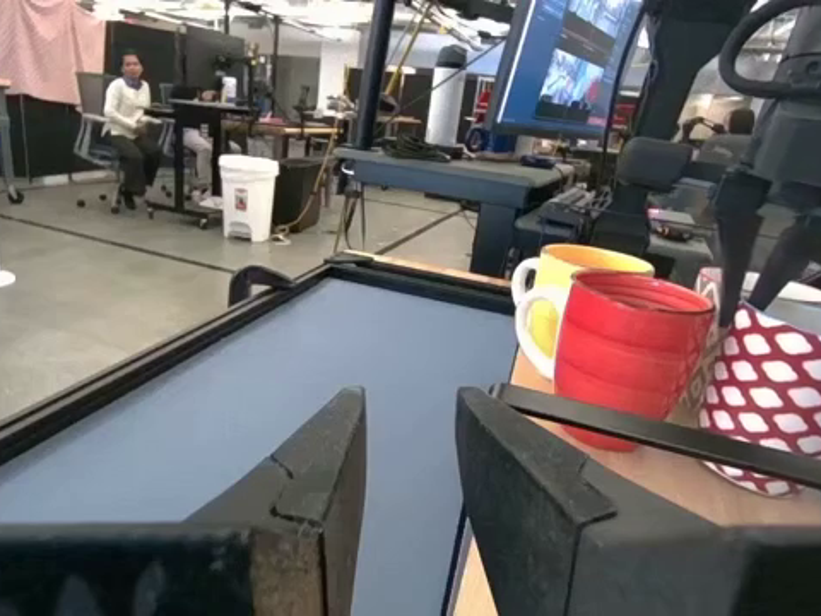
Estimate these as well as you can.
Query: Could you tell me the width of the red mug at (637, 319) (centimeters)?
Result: 9.0 cm.
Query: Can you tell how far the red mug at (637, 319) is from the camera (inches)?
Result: 13.4 in.
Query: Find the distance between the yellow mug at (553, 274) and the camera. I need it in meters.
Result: 0.438 m.
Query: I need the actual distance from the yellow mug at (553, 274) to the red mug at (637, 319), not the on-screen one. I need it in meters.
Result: 0.105 m.
